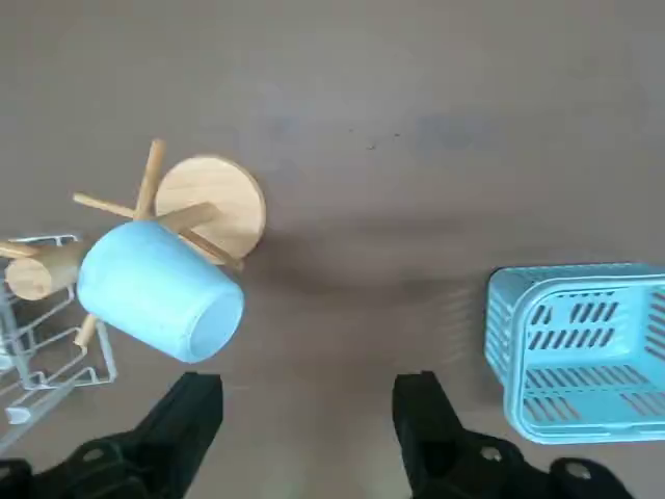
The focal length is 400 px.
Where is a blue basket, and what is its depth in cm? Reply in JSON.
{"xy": [583, 349], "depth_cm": 61.1}
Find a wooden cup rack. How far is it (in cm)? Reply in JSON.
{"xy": [211, 207], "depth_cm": 53.0}
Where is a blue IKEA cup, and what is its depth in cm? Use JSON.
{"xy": [159, 291], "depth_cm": 24.2}
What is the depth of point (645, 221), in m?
0.565
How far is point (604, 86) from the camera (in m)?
0.523
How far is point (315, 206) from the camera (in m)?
0.556
